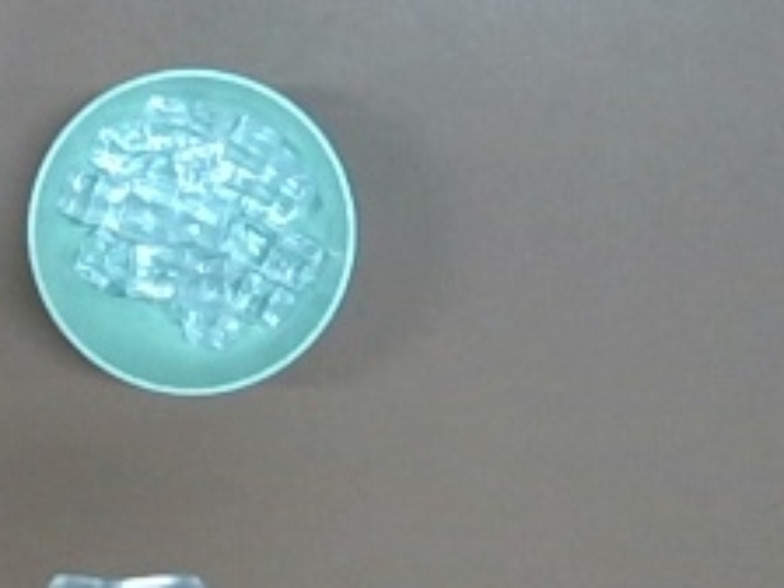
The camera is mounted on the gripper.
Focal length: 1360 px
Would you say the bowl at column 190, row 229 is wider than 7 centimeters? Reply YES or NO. YES
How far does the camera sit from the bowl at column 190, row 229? 587 millimeters
